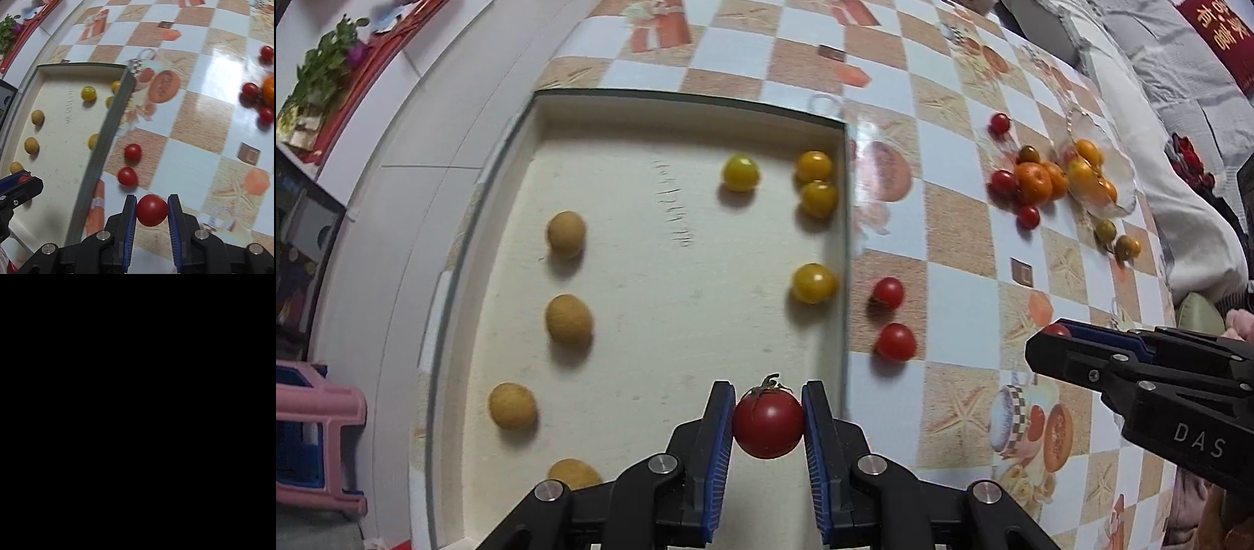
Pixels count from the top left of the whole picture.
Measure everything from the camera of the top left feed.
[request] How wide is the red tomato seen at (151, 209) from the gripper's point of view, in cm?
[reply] Close to 2.1cm.
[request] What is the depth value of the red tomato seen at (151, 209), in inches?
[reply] The depth is 4.2in.
